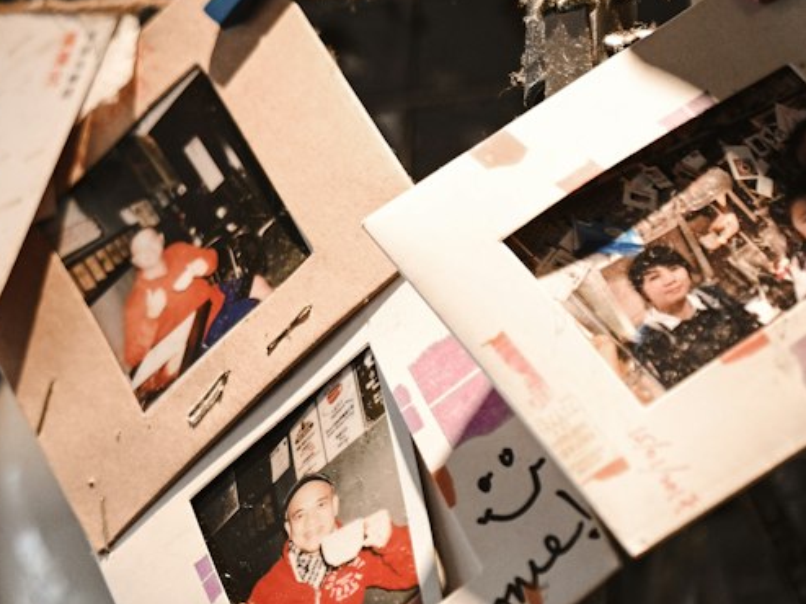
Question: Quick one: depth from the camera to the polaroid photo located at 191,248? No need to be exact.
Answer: Roughly 64 cm

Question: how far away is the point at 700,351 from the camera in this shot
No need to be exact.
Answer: Roughly 54 cm

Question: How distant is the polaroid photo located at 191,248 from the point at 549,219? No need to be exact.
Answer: Roughly 10 cm

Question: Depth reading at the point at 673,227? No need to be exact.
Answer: Roughly 56 cm

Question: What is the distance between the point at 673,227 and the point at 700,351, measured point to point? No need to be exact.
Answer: Roughly 3 cm

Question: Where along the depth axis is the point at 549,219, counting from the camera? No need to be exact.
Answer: Roughly 56 cm

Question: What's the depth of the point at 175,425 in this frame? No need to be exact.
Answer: Roughly 62 cm

